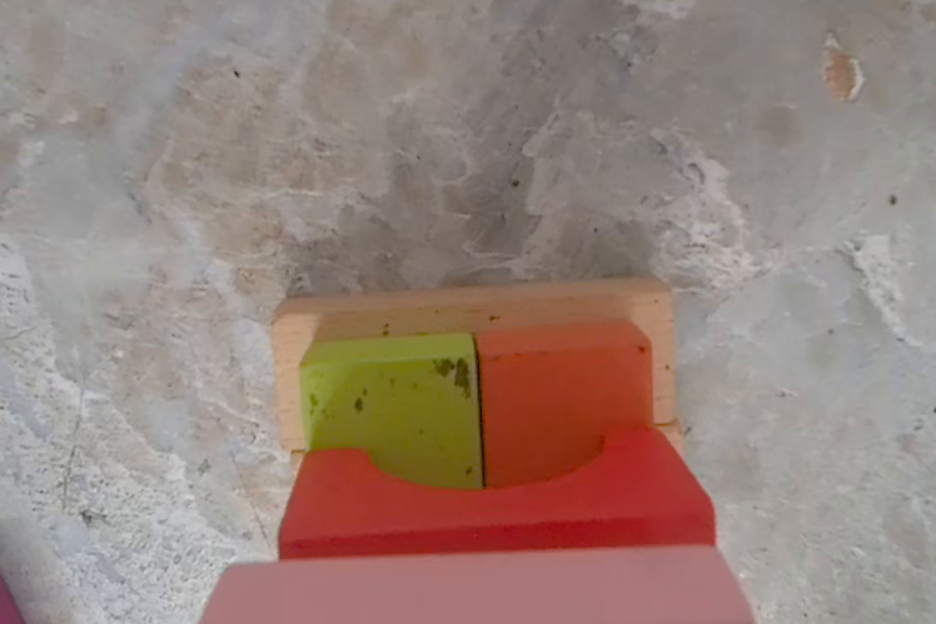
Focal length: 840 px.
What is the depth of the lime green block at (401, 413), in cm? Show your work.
Physical size ≈ 2.9 cm
Edge pixels: (305, 418), (479, 409)
Size in the image = √((479 - 305)² + (418 - 409)²) = 174 px
Depth = focal length · physical size / size in the image = 840 · 2.9 / 174 = 14.0 cm
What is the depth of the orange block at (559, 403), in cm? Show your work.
Physical size ≈ 3.0 cm
Edge pixels: (480, 409), (653, 397)
Size in the image = √((653 - 480)² + (409 - 397)²) = 173 px
Depth = focal length · physical size / size in the image = 840 · 3.0 / 173 = 14.6 cm
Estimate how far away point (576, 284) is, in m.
0.165
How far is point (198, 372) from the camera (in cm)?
17.0
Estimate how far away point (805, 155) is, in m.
0.171
